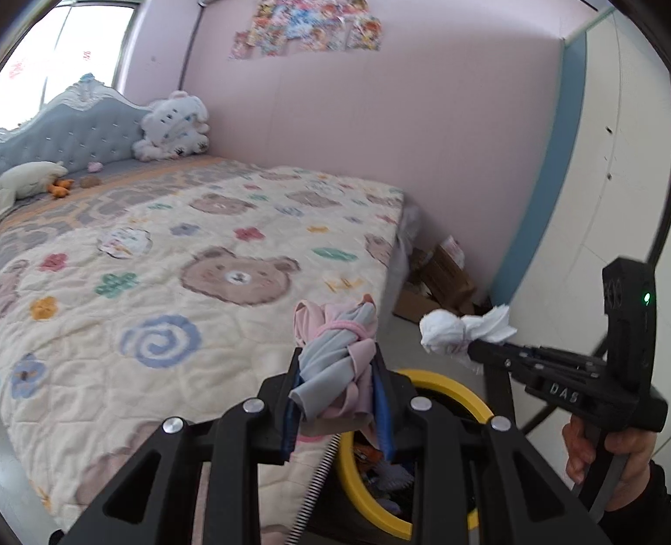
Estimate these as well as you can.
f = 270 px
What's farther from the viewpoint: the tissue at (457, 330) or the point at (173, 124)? The point at (173, 124)
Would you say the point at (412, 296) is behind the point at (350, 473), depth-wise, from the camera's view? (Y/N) Y
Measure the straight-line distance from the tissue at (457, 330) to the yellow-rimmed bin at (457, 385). 263mm
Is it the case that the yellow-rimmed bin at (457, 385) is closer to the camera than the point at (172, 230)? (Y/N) Y
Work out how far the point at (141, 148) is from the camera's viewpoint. 1537mm
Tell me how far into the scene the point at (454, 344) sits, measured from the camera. 195mm
